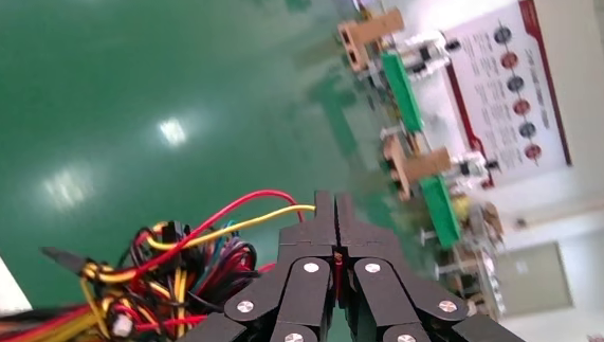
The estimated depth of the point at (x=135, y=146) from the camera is 216 centimetres.
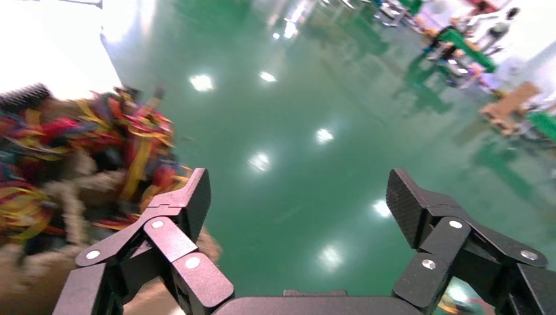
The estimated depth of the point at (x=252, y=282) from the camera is 143 centimetres.
